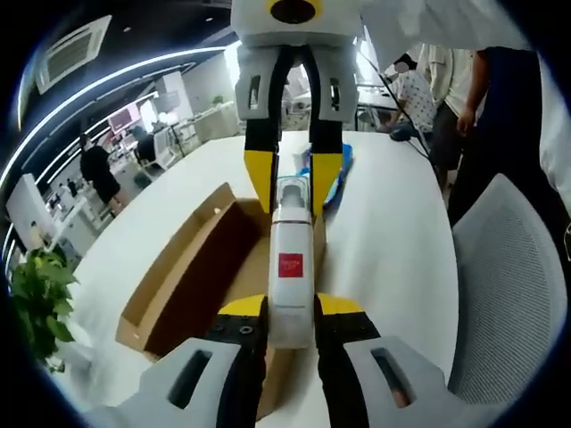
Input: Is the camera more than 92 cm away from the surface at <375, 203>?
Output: No.
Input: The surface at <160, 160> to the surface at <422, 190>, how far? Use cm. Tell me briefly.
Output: Best guess: 279.9 cm.
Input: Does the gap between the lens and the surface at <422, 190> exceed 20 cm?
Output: Yes.
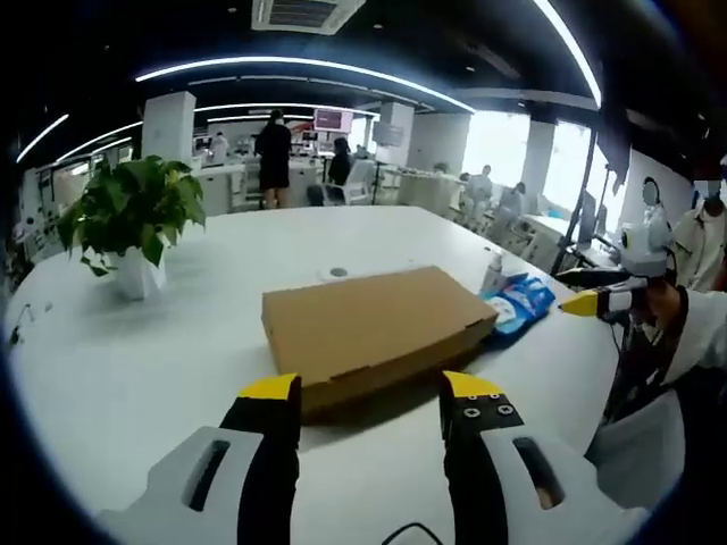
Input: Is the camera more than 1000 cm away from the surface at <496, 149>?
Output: No.
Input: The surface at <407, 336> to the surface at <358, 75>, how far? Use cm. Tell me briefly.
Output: Best guess: 532.9 cm.
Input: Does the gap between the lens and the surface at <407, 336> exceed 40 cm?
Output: No.
